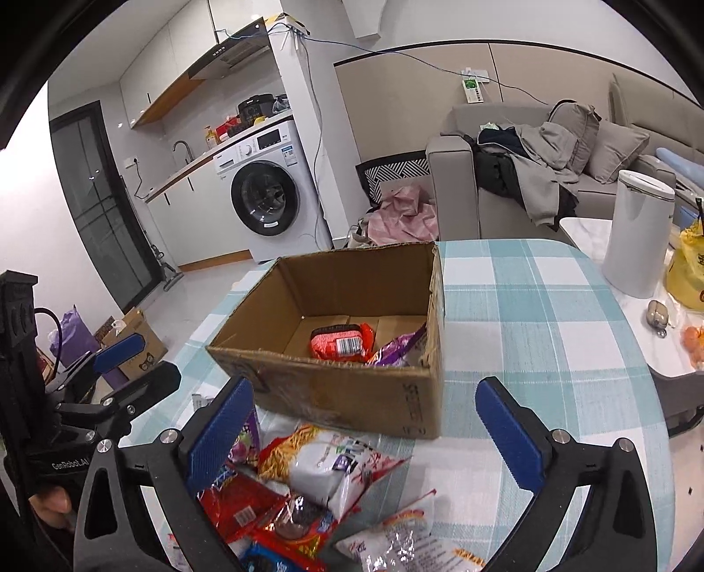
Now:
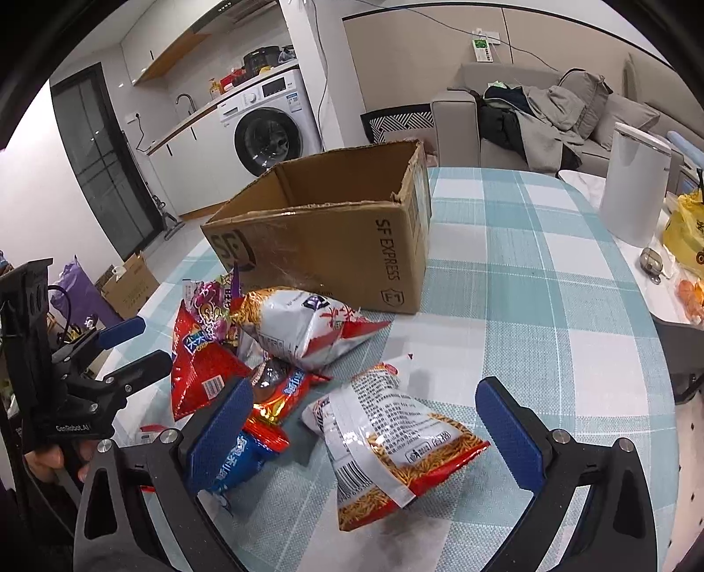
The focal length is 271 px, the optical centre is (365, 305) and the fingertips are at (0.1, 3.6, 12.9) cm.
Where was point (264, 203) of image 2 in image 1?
[270, 308]
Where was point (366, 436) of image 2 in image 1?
out of view
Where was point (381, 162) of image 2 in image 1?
[394, 266]
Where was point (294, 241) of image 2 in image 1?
[311, 385]
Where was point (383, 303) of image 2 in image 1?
[404, 433]
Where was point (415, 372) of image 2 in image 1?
[437, 499]
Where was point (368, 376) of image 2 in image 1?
[399, 526]
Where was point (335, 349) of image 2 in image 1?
[364, 494]
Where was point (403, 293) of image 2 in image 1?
[425, 428]
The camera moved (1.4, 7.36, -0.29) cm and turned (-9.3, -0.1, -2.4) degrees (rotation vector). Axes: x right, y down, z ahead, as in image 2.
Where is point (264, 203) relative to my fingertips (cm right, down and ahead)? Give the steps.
Match in image 1: (270, 308)
Lens distortion: too large to triangulate
Depth by eye ~ 30.1 cm
Right of the camera ~ -12.4 cm
Down from the camera ~ -12.5 cm
From the fingertips = (right, down, depth) - fingertips = (-12.4, -12.5, 30.1) - (0.1, 3.6, 12.9) = (-12.5, -16.1, 17.2) cm
Is that point where the fingertips would close? no
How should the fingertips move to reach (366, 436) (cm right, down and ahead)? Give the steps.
Match in image 1: out of view, so can't triangulate
Depth by eye ~ 11.5 cm
Right of the camera ~ 0.1 cm
Down from the camera ~ 6.1 cm
From the fingertips = (right, down, depth) - fingertips = (0.1, 6.1, 11.5) - (0.1, 3.6, 12.9) = (0.0, 2.5, -1.4) cm
Is that point where the fingertips would close? no
